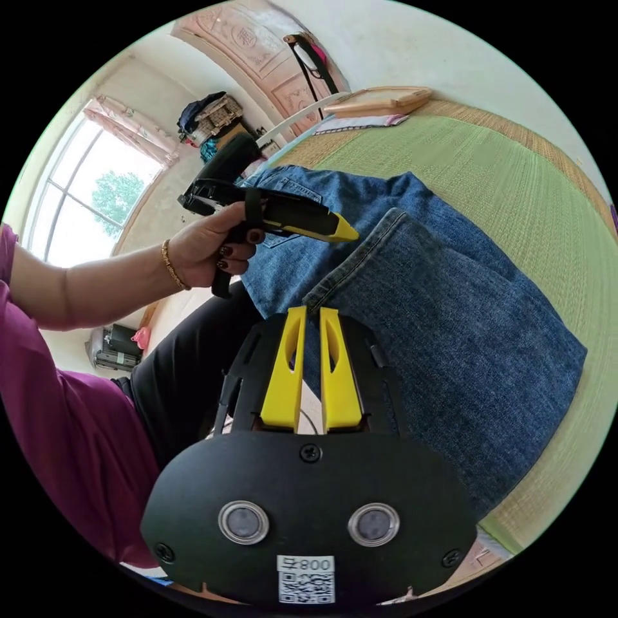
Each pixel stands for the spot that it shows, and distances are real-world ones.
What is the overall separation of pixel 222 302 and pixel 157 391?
0.753ft

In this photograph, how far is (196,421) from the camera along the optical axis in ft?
0.925

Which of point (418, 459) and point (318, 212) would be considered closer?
point (418, 459)

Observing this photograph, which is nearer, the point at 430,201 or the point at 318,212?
the point at 318,212

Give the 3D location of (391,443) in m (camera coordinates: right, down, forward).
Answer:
(0.025, 0.041, 0.045)

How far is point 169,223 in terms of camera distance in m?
2.131

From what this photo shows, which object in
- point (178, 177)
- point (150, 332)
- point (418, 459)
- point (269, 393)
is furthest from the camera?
point (150, 332)

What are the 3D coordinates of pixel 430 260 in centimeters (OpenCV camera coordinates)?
(15.3, -6.9, 19.7)

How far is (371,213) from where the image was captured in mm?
278

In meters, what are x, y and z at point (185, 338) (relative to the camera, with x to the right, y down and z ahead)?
(-0.257, 0.050, 0.314)

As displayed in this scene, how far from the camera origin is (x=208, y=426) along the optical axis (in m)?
0.303

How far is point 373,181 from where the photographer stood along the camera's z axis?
28.5cm

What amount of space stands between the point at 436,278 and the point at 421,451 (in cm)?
20.9

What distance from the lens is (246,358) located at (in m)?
0.083

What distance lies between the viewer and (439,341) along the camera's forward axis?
0.167 m

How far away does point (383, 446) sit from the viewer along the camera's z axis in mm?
45

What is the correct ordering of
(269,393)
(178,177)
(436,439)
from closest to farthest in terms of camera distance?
(269,393) → (436,439) → (178,177)

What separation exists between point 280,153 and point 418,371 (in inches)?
36.55

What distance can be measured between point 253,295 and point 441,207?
35.6 cm

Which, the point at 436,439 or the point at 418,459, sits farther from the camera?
the point at 436,439

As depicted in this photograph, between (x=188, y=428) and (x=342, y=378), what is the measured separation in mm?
378

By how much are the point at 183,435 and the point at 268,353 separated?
360mm

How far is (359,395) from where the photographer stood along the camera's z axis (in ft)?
0.221
